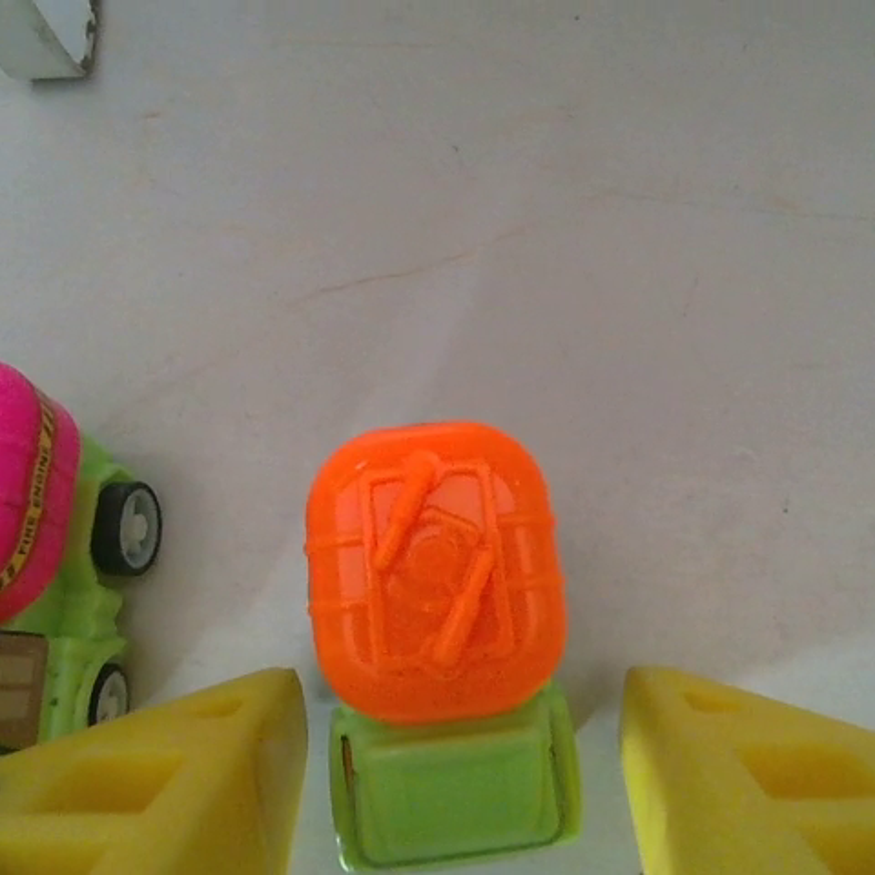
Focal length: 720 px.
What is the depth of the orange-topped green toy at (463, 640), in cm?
6.9
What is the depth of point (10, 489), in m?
0.07
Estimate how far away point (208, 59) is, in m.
0.12
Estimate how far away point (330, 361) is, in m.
0.11
